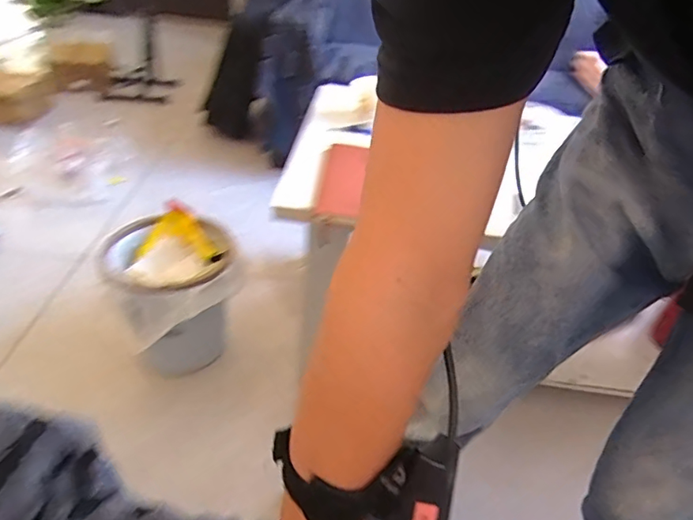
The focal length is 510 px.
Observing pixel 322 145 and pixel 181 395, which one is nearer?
pixel 322 145

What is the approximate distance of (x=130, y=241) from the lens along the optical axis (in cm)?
108.6

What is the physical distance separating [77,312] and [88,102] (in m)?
1.673

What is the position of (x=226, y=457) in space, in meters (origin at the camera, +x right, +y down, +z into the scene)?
(-0.250, 0.412, 1.056)

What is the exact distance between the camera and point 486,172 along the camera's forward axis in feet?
0.761

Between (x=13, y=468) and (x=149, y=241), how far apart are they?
28.55 inches

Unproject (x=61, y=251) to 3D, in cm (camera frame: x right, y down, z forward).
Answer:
(-89.3, -2.6, 158.9)

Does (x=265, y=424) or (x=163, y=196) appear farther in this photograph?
(x=163, y=196)

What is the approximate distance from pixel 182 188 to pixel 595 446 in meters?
1.436

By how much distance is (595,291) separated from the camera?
484mm

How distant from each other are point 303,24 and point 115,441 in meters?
1.226

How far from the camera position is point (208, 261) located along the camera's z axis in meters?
1.064

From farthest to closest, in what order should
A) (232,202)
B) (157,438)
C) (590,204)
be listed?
(232,202) → (157,438) → (590,204)

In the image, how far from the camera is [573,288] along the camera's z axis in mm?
484

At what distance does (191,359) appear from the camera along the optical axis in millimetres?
1111

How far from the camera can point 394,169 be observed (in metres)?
0.241

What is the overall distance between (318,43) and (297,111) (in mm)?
324

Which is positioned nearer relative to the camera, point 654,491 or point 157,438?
point 654,491

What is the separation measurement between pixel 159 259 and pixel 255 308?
30.2 centimetres

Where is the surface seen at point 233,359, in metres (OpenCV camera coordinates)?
(-0.266, 0.235, 1.192)

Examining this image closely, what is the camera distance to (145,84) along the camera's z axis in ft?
7.762

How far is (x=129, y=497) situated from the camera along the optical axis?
0.549 meters

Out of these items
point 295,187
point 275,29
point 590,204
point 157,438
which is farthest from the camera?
point 275,29
